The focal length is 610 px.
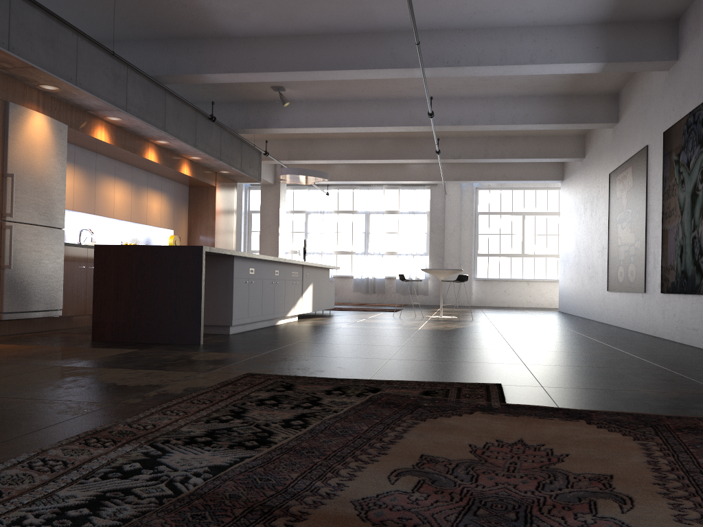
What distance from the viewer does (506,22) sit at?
7.70 meters

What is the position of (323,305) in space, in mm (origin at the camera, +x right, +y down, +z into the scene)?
(-1025, 553, 11614)

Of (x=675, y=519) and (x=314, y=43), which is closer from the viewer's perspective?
(x=675, y=519)

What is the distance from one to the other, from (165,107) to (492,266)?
41.8 ft

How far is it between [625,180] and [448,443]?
28.7 feet

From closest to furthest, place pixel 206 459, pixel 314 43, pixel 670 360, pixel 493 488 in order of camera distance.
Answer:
pixel 493 488 < pixel 206 459 < pixel 670 360 < pixel 314 43

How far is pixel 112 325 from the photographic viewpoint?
19.7ft

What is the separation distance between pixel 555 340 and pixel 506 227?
12366mm

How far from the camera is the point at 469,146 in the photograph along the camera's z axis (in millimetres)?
13618

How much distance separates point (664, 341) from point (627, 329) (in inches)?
80.4

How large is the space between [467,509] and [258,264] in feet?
21.4

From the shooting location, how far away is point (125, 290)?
6.00m

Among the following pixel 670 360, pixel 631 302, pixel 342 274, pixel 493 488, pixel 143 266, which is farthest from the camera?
pixel 342 274

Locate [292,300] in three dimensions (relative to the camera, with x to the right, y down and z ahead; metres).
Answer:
(-1.32, 0.37, 9.48)

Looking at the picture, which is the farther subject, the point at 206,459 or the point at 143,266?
the point at 143,266

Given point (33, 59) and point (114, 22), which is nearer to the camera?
point (33, 59)

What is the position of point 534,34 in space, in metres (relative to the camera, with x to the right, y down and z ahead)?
(2.00, -3.09, 7.76)

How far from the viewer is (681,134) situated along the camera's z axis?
7.34 meters

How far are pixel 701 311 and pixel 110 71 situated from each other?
289 inches

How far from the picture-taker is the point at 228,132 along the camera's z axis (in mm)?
10995

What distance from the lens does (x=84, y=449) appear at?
2122 mm

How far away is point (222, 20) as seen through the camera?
779 cm

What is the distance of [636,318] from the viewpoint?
907 centimetres
